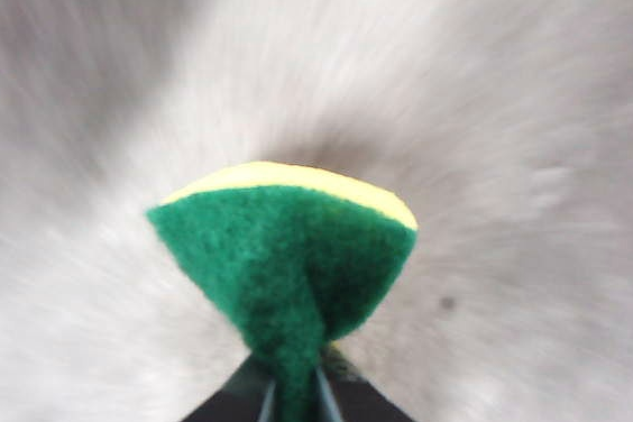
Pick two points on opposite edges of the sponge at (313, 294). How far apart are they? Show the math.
True size ≈ 4.7 cm
Edge pixels: (241, 332), (415, 241)
Size in pixels = √((415 - 241)² + (332 - 241)²) = 196 px
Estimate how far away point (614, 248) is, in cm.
14.5
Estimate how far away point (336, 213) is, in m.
0.106
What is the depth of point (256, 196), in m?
0.103
